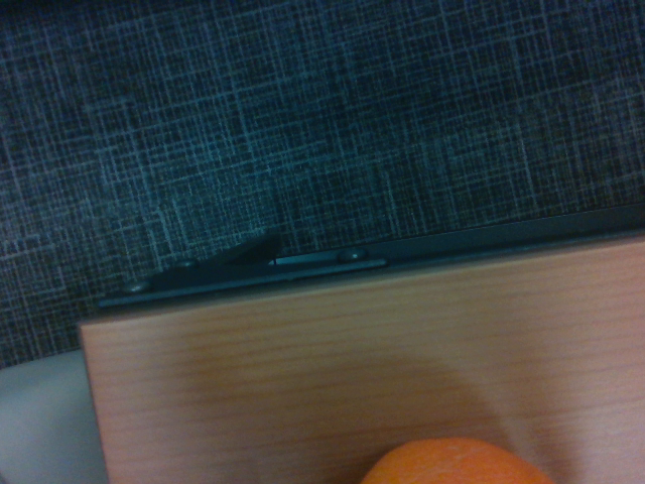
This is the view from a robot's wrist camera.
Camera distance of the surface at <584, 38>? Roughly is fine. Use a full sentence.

The camera sees the surface at <584, 38> at a depth of 46 cm.

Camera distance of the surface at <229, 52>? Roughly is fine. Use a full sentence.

The camera sees the surface at <229, 52> at a depth of 46 cm.

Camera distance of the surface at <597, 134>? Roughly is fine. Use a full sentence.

The camera sees the surface at <597, 134> at a depth of 47 cm.

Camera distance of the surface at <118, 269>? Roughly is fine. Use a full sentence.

The camera sees the surface at <118, 269> at a depth of 47 cm.

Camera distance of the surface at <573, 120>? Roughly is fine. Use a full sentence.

The camera sees the surface at <573, 120> at a depth of 47 cm.

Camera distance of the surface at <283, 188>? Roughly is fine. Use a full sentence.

The camera sees the surface at <283, 188> at a depth of 47 cm.

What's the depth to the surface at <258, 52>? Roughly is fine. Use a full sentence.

The photo places the surface at <258, 52> at a depth of 46 cm.

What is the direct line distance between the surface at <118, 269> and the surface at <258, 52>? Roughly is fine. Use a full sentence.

Going straight from the surface at <118, 269> to the surface at <258, 52> covers 20 cm.

